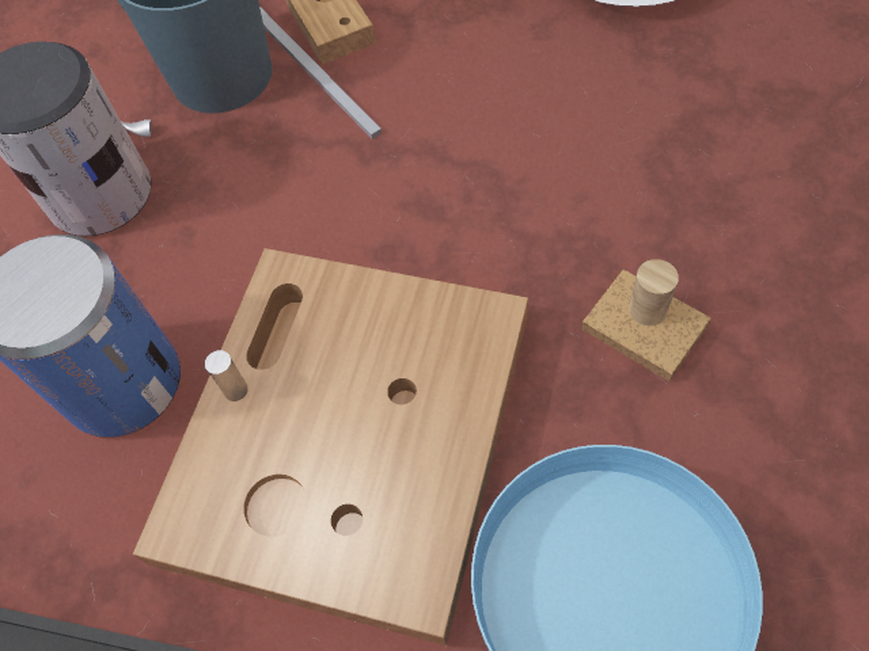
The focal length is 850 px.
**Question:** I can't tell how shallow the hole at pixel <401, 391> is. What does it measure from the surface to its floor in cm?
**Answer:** about 1.7cm

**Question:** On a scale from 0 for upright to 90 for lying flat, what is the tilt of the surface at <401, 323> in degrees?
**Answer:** about 90 degrees

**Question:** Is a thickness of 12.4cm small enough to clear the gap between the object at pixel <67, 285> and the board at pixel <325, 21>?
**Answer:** yes

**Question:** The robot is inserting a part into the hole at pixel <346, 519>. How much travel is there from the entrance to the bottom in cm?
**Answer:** about 1.7cm

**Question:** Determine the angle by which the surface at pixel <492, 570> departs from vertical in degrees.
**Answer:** about 90 degrees

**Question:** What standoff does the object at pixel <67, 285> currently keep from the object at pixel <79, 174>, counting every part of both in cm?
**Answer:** about 7.9cm

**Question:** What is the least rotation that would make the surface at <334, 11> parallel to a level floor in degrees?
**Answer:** about 0 degrees

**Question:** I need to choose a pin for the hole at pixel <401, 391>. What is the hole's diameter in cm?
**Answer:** about 1.7cm

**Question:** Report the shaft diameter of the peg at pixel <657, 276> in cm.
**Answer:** about 2.3cm

